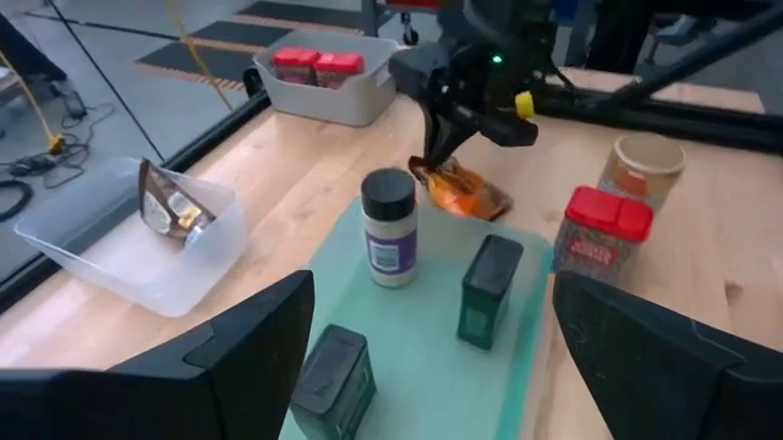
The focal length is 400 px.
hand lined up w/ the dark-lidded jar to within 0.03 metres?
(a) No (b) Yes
(a)
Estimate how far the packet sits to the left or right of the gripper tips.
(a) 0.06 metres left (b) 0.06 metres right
(b)
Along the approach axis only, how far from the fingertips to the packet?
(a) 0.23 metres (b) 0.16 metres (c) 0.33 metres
(c)
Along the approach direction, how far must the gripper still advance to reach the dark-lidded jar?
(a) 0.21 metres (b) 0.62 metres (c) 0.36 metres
(a)
